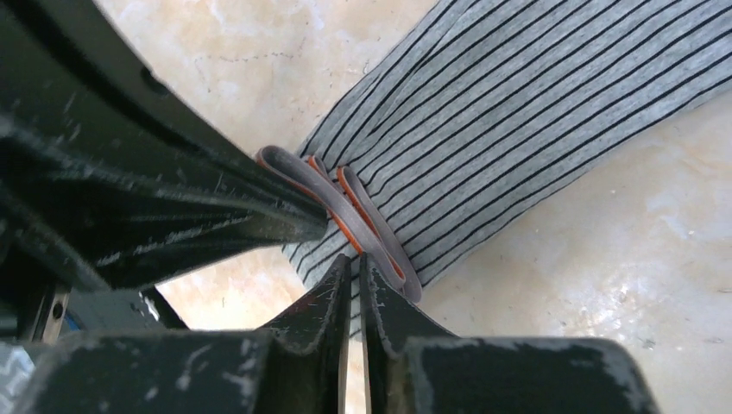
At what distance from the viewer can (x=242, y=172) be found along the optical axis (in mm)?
121

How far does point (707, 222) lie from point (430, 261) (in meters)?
0.10

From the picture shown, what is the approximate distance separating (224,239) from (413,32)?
113 millimetres

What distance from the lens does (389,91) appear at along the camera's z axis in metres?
0.16

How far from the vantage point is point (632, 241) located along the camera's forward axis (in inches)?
5.25

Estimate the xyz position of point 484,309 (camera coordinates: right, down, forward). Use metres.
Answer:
(0.049, 0.041, 0.154)

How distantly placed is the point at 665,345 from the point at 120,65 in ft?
0.62

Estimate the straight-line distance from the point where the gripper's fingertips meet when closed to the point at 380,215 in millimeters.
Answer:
23

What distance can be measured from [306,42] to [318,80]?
21 mm

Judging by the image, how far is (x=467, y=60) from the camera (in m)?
0.15

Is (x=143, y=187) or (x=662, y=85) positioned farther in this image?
(x=662, y=85)

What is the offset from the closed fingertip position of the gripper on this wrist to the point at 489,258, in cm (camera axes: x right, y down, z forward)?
(5.4, 0.0, 0.4)

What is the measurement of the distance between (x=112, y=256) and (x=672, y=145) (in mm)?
189

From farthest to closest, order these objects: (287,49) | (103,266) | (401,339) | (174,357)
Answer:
(287,49) → (103,266) → (401,339) → (174,357)

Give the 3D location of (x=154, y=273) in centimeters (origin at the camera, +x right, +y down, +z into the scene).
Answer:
(-7.6, 2.3, 13.3)

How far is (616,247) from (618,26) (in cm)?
7.9

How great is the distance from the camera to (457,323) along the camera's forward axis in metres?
0.16

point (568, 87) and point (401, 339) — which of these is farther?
point (568, 87)

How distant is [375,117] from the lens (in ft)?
0.52

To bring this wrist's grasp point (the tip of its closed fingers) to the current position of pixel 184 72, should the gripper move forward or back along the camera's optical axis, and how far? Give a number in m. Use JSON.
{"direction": "forward", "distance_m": 0.070}

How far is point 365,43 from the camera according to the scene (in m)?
0.17

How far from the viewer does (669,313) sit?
0.13 m

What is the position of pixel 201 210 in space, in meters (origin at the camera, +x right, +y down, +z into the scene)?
(-0.052, 0.000, 0.118)

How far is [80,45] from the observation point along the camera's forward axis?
81mm

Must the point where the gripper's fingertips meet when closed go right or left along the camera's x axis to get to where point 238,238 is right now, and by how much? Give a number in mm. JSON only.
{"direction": "left", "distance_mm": 43}

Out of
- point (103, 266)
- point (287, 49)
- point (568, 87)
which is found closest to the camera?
point (103, 266)

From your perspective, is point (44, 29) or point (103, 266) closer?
point (44, 29)
